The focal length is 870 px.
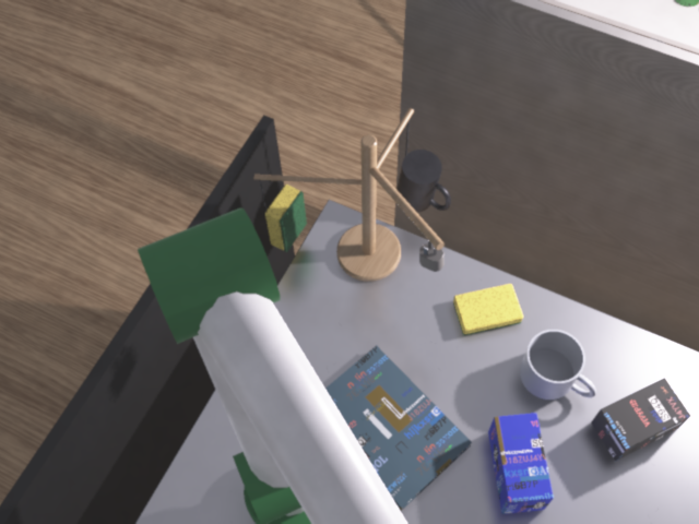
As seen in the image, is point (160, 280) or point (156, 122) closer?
point (160, 280)

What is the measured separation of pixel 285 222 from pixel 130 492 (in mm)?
574

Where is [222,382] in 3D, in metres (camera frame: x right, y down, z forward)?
(-0.147, 0.139, 1.007)

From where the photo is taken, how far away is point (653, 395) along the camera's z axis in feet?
4.416

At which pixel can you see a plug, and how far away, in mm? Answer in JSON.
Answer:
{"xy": [430, 257], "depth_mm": 1228}

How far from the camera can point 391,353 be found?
1.459 meters

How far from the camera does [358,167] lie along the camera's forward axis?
99.65 inches

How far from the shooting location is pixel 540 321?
1.481 m

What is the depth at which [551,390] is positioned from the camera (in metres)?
1.377

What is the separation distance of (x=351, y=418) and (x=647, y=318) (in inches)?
40.35

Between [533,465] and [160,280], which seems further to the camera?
[533,465]

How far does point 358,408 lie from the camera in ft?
4.576

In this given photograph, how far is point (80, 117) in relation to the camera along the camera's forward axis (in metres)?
2.635

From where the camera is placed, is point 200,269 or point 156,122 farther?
point 156,122

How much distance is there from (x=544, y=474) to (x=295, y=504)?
0.370m

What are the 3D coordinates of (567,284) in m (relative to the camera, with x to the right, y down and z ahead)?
(0.540, 0.055, 2.149)

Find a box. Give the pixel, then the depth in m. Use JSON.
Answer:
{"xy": [520, 463], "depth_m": 1.289}

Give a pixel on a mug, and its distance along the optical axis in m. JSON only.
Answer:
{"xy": [422, 180], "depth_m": 1.466}

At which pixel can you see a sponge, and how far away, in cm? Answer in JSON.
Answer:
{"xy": [286, 217], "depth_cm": 142.2}

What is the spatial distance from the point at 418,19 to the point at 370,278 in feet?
1.646

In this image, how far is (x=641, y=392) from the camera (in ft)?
4.425
